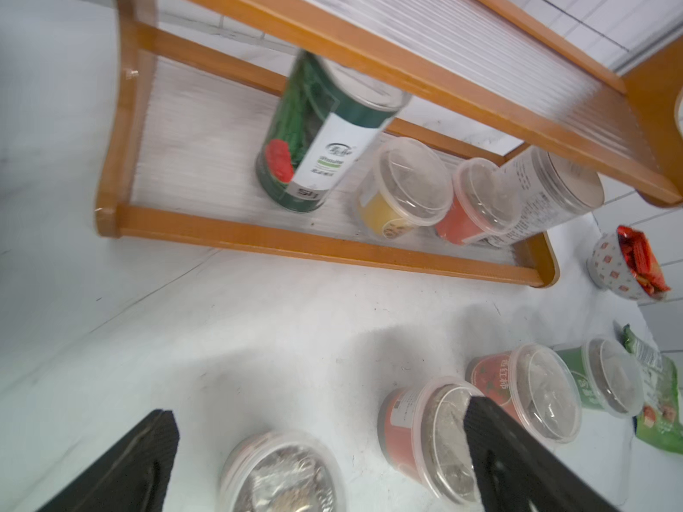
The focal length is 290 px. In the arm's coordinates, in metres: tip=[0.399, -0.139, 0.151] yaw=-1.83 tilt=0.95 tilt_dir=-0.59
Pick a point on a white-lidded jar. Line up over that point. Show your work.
White-lidded jar: at (562, 192)
Spot straight below the gripper: (223, 402)
Offset right in the image ≈ 0.278 m
Offset up in the image ≈ 0.166 m
Image right, in the arm's axes = (cos(yaw), sin(yaw)) = (cos(-1.83), sin(-1.83)) = (-0.256, -0.967)
Image up, in the arm's axes = (-sin(yaw), cos(yaw)) = (0.967, -0.256)
Move = offset right × image right + offset up × image up = 0.278 × (-0.256, -0.967) + 0.166 × (0.967, -0.256) = (0.089, -0.311) m
New position = tip + move = (0.399, -0.139) + (0.089, -0.311) = (0.488, -0.450) m
Length of the move = √(0.089² + (-0.311)²) = 0.323 m
Lined up before moving (within 0.02 m)? 0.323 ≥ 0.02, so no
